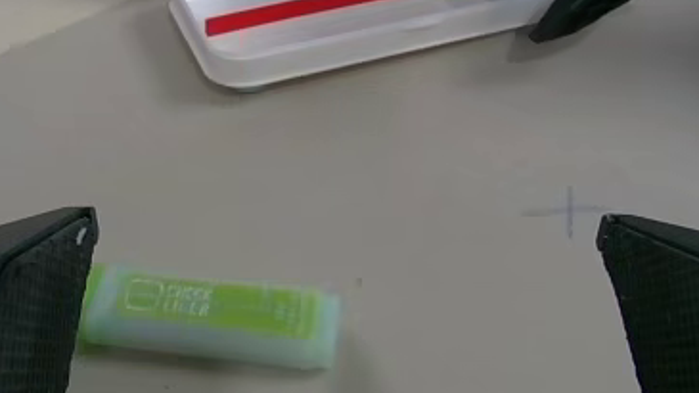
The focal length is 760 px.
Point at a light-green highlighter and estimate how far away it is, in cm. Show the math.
Position in the image: (265, 324)
Edges: (206, 356), (213, 282)
Apparent span = sqrt((213 - 206)**2 + (356 - 282)**2) = 74 px
Real span ~ 2.3 cm
Distance = focal length * real span / apparent span = 760 * 2.3 / 74 = 23.6 cm
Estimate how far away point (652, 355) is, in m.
0.089
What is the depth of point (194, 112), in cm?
30.4
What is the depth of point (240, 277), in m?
0.241
